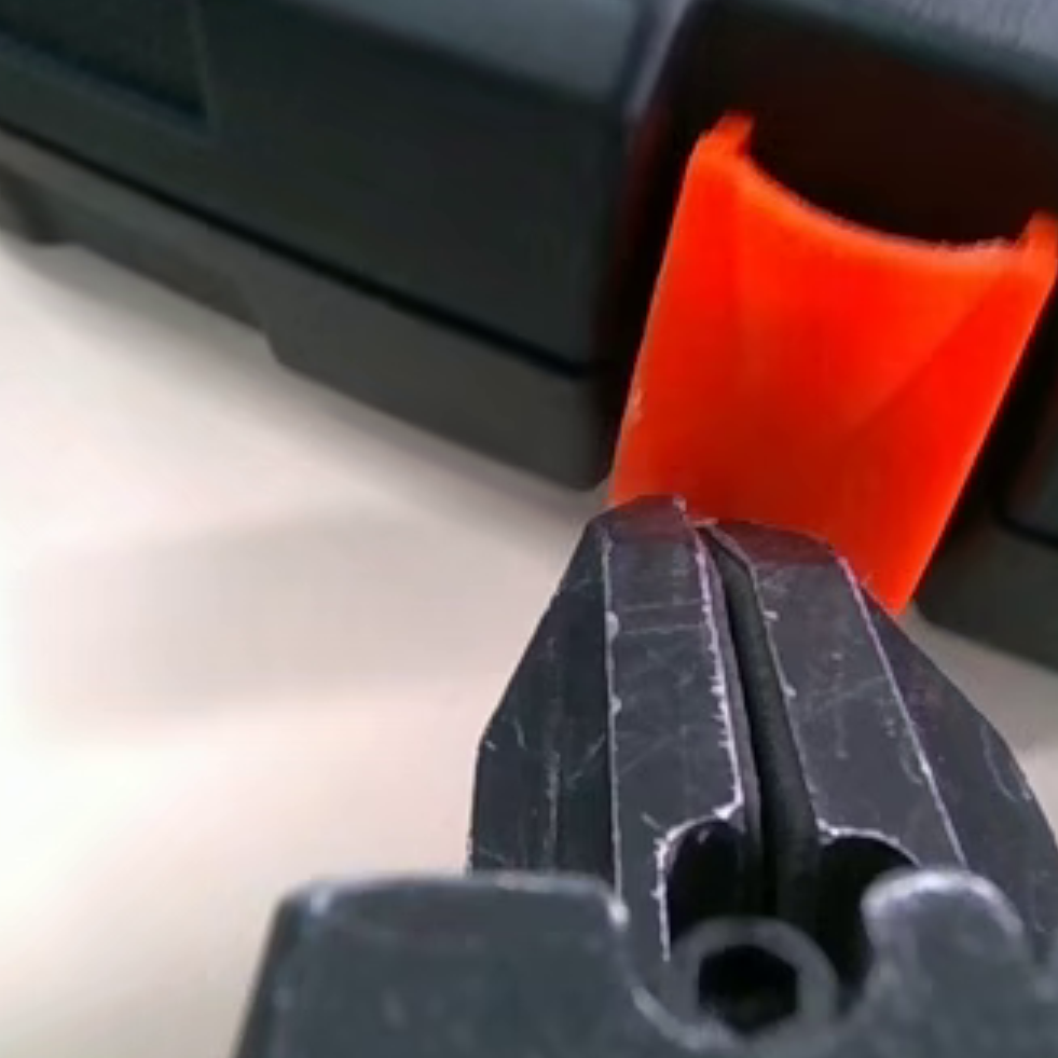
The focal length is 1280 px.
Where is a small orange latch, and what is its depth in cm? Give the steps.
Pixel: (826, 363)
Edges: (650, 310), (992, 419)
Span in the image = sqrt((992 - 650)^2 + (419 - 310)^2) = 359 px
Real span ≈ 2.8 cm
Depth = focal length * real span / span in the image = 1280 * 2.8 / 359 = 10.0 cm
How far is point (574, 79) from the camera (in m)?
0.091
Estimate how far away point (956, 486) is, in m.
0.105
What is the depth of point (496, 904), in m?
0.050
